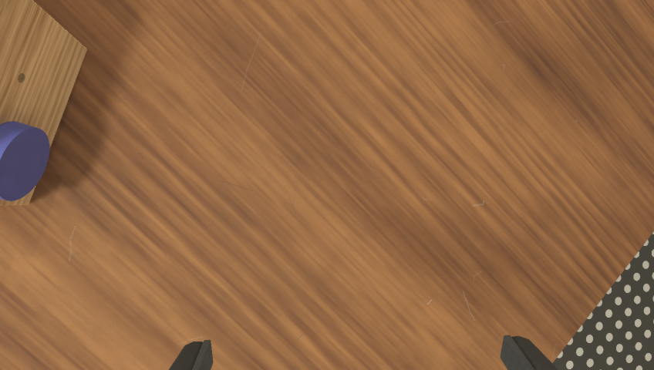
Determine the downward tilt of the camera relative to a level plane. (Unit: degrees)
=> around 79 degrees
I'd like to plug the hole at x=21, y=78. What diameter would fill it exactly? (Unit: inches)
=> around 0.2 inches
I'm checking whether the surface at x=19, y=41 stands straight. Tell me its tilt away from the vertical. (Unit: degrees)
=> around 0 degrees
